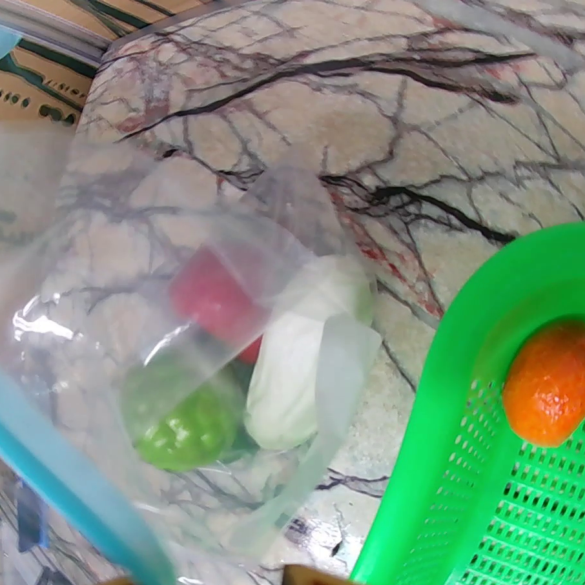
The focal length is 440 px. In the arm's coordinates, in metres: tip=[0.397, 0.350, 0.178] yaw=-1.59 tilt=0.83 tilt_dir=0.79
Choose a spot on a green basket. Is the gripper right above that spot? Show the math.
Green basket: pixel (509, 533)
Spot straight below the gripper: (425, 433)
Error right in the image ≈ 0.058 m
Error up in the image ≈ -0.060 m
Image right, in the arm's axes = (cos(yaw), sin(yaw)) = (cos(-1.59), sin(-1.59)) = (-0.019, -1.000)
Image up, in the arm's axes = (-sin(yaw), cos(yaw)) = (1.000, -0.019)
Move = error right × image right + error up × image up = 0.058 × (-0.019, -1.000) + (-0.060) × (1.000, -0.019) = (-0.061, -0.057) m
New position = tip + move = (0.397, 0.350) + (-0.061, -0.057) = (0.336, 0.293) m
Length of the move = √((-0.061)² + (-0.057)²) = 0.083 m
Lined up (within 0.02 m)? 0.083 ≥ 0.02, so no
